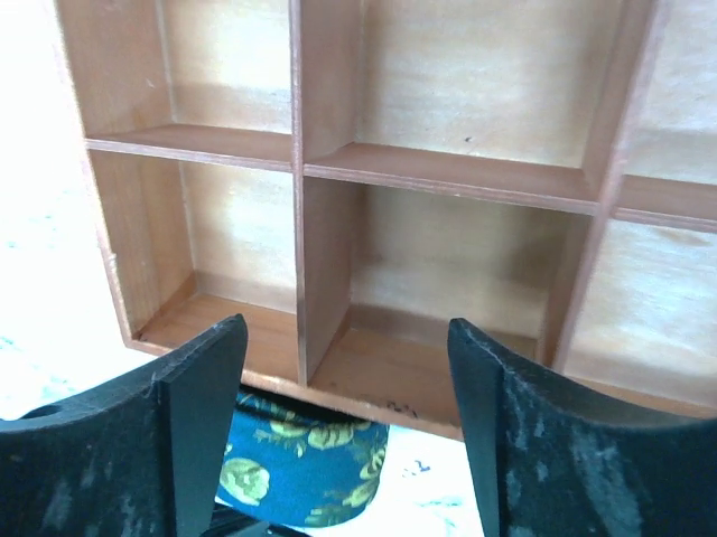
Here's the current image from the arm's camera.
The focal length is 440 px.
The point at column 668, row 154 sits 13.8 centimeters from the camera.
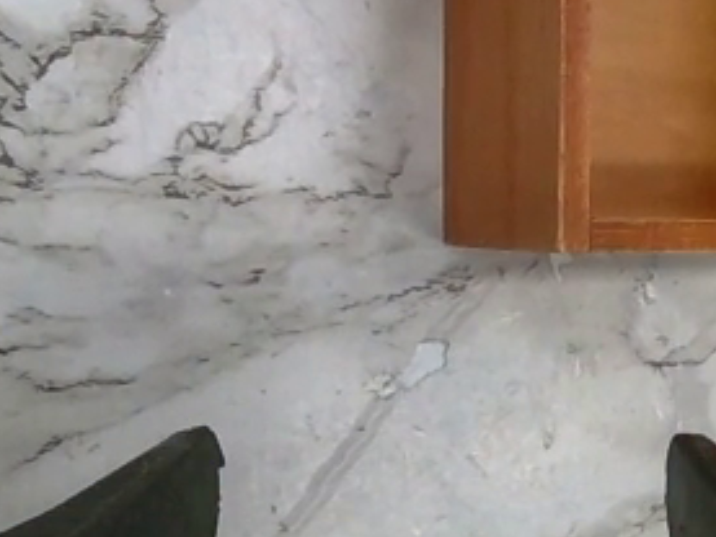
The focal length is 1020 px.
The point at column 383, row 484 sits 22.2 centimeters from the camera.
